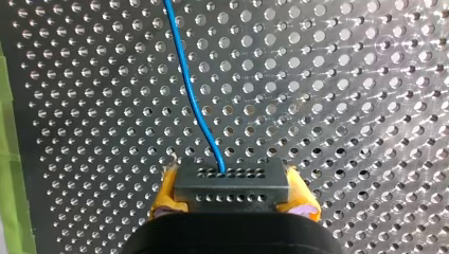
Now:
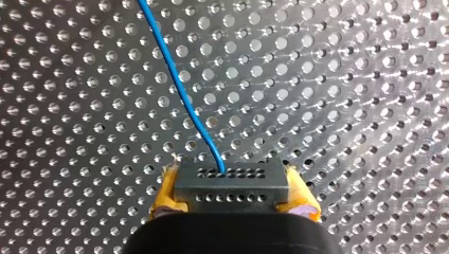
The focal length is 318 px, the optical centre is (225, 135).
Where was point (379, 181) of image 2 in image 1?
[409, 172]
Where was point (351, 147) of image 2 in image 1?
[383, 138]
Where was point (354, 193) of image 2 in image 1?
[383, 182]
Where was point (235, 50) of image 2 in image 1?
[274, 42]
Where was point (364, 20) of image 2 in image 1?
[402, 15]
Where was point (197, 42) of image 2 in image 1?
[238, 34]
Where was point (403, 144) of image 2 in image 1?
[436, 137]
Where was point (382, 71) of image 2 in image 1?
[418, 65]
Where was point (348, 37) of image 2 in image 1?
[385, 31]
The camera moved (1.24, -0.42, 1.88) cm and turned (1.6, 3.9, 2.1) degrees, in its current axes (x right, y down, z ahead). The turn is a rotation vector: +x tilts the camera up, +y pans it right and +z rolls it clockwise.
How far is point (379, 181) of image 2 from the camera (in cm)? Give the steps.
Match in image 1: (409, 172)
Lens distortion: small
Without the rotation = (409, 172) rotated by (-1.6, -3.9, -2.1) degrees = (383, 173)
Parallax in y = 173 - 181 = -8 px, too small to triangulate
Estimated depth ~ 26.8 cm
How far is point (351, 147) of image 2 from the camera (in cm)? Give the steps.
Match in image 1: (383, 138)
Lens distortion: small
Without the rotation = (383, 138) rotated by (-1.6, -3.9, -2.1) degrees = (357, 141)
Parallax in x = 357 - 351 = 6 px, too small to triangulate
Estimated depth ~ 26.4 cm
